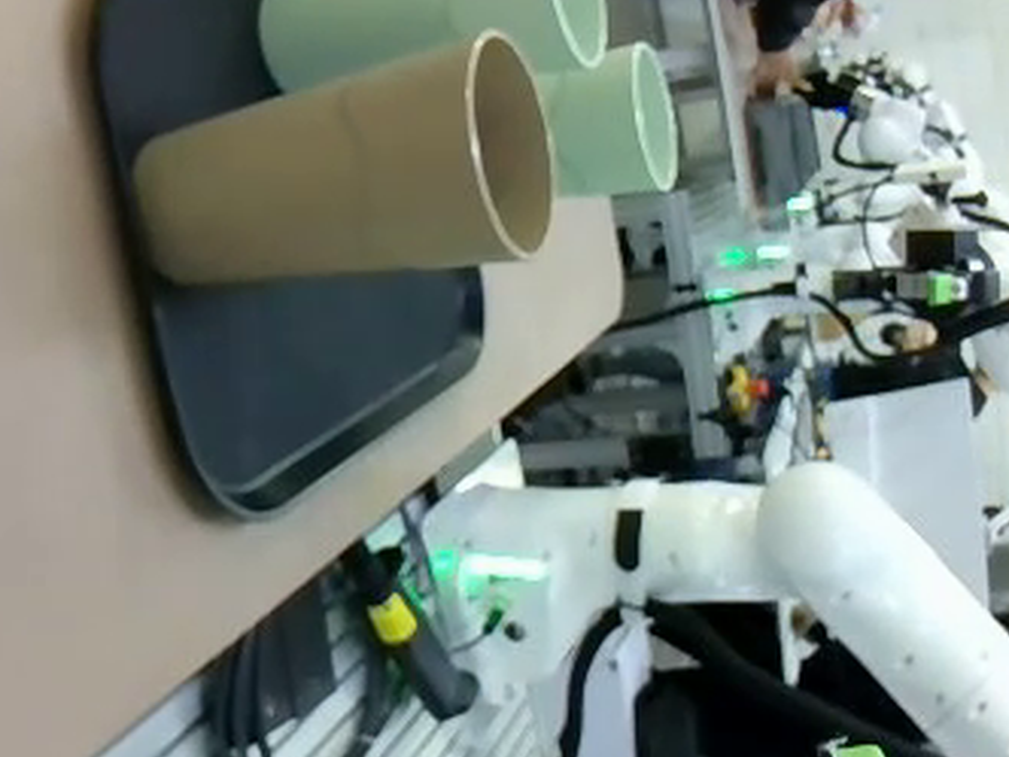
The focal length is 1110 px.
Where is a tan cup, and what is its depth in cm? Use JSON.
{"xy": [414, 162], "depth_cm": 37.3}
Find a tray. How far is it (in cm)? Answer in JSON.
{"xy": [287, 375], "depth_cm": 53.5}
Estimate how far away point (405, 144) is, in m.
0.373
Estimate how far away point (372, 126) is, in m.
0.378
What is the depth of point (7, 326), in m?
0.372
